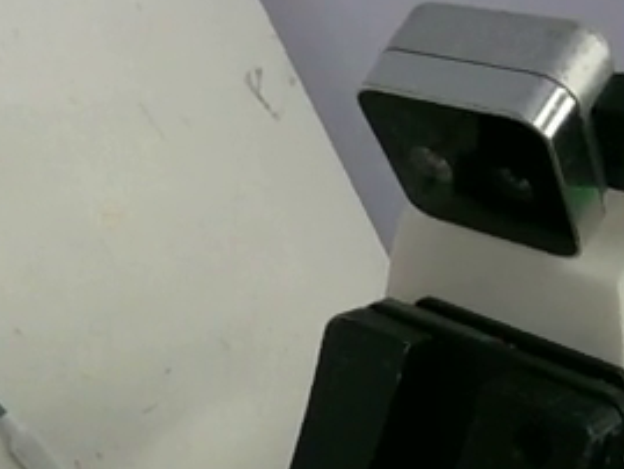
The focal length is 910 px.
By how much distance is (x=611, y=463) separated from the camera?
15.9cm

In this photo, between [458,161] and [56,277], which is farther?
[56,277]

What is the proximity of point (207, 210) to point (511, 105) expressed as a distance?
0.430 metres

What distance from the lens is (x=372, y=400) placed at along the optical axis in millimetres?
179

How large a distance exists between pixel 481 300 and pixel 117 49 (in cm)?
42.7

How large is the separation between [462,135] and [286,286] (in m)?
0.458

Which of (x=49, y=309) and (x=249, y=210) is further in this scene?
(x=249, y=210)

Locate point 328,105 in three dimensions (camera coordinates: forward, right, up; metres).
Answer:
(0.849, 0.013, 0.115)

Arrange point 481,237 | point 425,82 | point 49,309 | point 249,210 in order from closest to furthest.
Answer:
point 425,82
point 481,237
point 49,309
point 249,210

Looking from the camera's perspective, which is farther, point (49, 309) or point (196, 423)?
point (196, 423)

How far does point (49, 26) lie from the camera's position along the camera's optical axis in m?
0.519

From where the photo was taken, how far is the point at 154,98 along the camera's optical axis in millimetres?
582

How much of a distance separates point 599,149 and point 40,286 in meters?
0.308

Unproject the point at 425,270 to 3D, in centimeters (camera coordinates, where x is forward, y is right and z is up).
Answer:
(20.0, 2.5, -0.8)

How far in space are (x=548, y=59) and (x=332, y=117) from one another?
2.277 ft

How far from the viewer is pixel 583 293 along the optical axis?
0.582 ft

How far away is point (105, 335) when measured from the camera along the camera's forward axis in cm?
43.8

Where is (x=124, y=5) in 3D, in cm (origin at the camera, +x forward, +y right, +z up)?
(60.4, -12.3, 14.6)

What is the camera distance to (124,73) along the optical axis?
56.6 centimetres

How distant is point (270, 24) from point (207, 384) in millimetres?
406

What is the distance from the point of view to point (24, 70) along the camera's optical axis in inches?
18.93

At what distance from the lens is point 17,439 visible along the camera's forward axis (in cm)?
36.0

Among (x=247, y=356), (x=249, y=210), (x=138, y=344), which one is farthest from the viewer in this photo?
(x=249, y=210)
